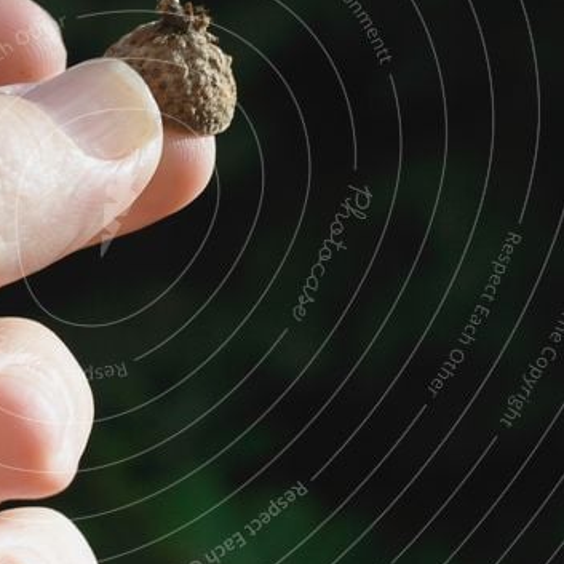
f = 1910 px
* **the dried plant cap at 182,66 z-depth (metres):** 0.224
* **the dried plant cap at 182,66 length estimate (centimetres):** 1.7
